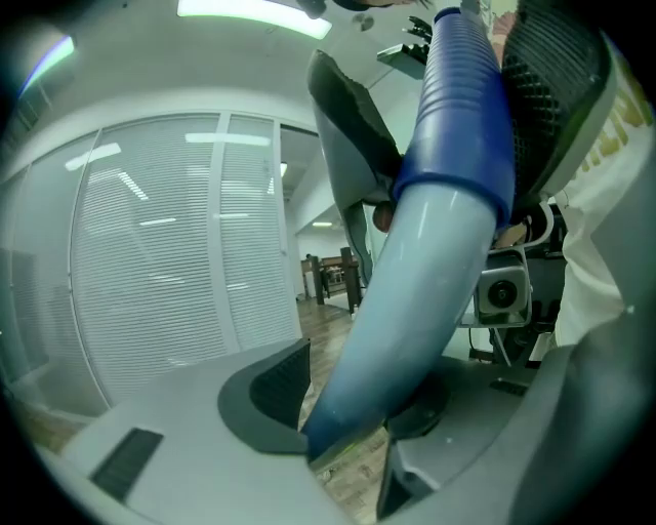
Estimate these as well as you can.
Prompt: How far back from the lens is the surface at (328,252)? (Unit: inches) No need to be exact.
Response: ~183 in

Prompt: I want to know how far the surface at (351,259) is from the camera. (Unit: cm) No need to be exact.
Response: ~287 cm

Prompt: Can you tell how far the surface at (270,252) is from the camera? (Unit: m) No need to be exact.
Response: ~1.06 m

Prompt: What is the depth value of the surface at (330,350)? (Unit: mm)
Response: ~1768 mm

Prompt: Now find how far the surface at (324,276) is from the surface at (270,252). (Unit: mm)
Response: ~3321 mm

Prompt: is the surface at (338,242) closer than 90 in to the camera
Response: no

